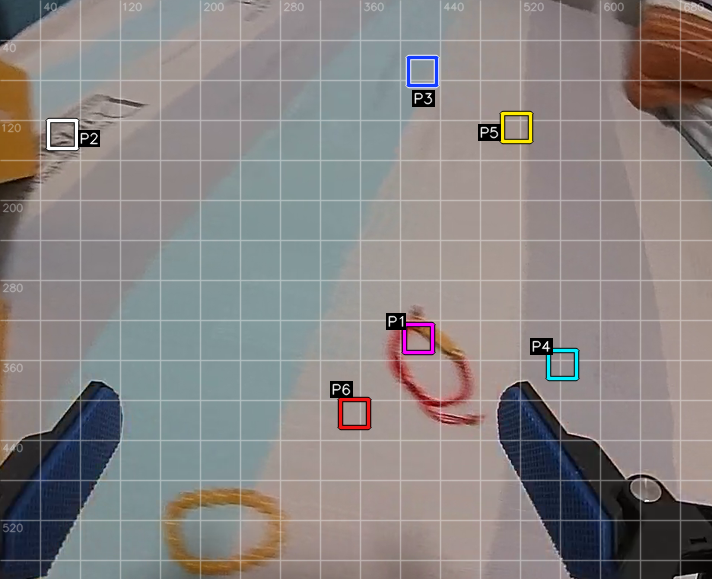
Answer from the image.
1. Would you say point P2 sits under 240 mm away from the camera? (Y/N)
N
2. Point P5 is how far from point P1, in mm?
365
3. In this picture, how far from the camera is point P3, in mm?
627
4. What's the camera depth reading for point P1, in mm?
339
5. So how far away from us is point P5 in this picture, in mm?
557
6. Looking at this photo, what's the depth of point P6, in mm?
297
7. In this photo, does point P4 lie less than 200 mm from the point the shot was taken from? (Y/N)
N
